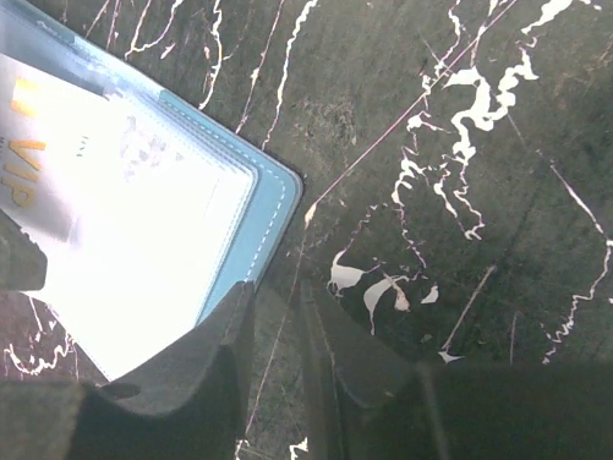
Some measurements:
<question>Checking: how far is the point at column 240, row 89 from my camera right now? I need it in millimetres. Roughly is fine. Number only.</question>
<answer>153</answer>
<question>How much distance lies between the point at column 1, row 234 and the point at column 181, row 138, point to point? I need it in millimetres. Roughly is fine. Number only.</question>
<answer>63</answer>
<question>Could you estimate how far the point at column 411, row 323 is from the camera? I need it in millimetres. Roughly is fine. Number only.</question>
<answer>140</answer>
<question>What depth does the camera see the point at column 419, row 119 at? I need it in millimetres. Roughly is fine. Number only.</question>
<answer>128</answer>
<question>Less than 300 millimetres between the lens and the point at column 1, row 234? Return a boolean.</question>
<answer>true</answer>
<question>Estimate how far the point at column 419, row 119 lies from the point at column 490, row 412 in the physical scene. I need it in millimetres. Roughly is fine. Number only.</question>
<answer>104</answer>
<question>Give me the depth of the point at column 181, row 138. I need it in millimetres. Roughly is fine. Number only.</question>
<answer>157</answer>
